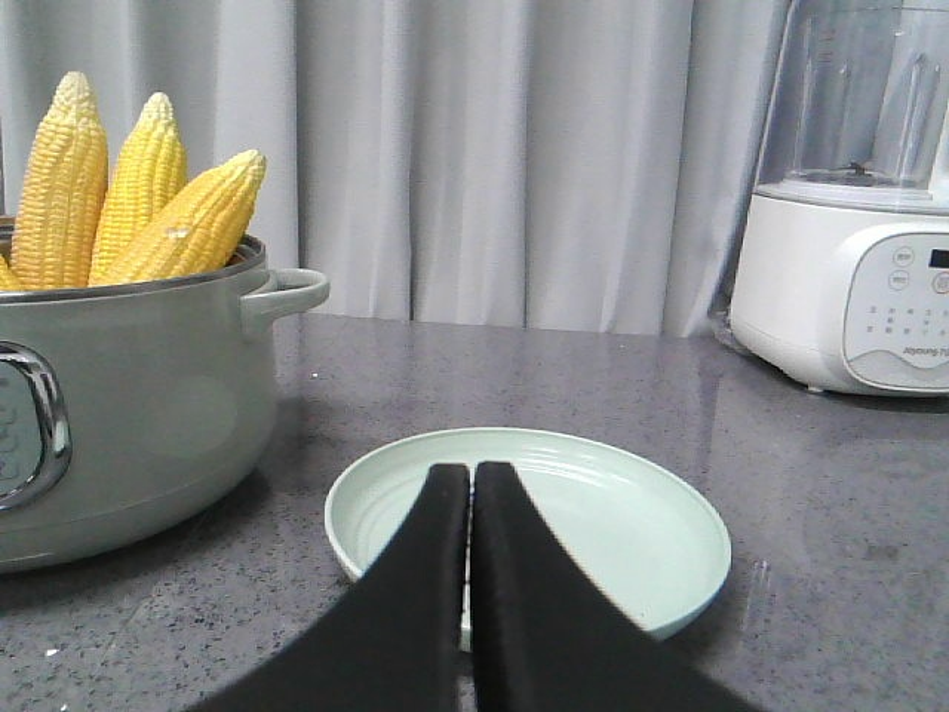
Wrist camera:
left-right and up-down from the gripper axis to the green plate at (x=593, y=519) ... Right: 6.7 cm; down: 17.0 cm.
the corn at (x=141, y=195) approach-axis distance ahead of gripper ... 34.9 cm.
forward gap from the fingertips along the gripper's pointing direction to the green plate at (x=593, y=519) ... 23.7 cm.
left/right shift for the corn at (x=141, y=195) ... Left: 20.0 cm.
